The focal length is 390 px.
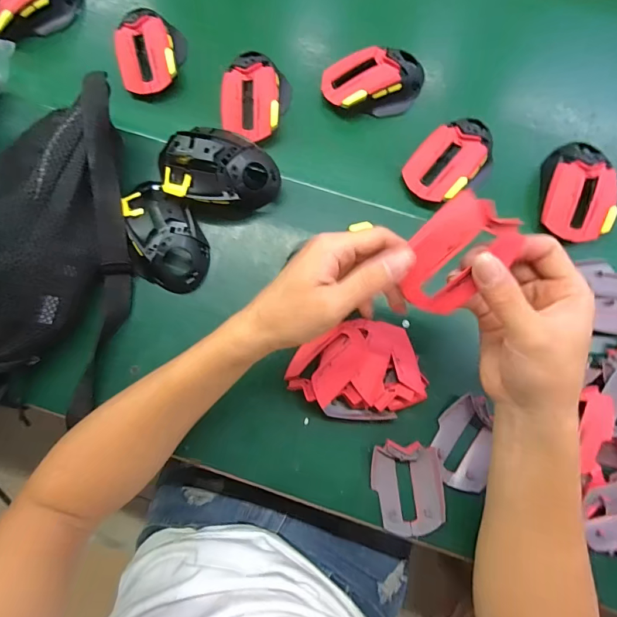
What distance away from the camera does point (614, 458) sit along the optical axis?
0.37m

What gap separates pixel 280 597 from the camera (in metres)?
0.38

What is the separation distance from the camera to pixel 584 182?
39.7 cm

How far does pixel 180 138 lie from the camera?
37.3cm

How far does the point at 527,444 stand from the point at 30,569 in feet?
1.11

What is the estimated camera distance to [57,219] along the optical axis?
33.7cm

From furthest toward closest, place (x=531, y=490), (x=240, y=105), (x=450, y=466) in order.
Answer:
(x=240, y=105) → (x=450, y=466) → (x=531, y=490)

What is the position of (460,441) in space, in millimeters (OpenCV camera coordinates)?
(141, 123, 374)

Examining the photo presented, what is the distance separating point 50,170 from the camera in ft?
1.09

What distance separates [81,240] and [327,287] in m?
0.25

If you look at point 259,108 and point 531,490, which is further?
point 259,108

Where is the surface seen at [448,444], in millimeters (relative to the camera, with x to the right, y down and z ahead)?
(129, 125, 372)

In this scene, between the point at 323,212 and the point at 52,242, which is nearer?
the point at 52,242

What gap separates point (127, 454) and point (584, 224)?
18.41 inches

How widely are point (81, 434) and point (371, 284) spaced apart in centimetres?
24.9

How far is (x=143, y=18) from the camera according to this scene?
411 millimetres

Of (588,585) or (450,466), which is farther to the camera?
(450,466)

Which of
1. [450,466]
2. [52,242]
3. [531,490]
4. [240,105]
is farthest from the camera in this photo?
[240,105]

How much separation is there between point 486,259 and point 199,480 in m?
0.39

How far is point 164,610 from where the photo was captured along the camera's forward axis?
362mm

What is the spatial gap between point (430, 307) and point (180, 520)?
0.37 meters

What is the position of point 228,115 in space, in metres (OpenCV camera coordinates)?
(-0.085, -0.206, 0.410)

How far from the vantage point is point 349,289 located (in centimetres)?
25.3
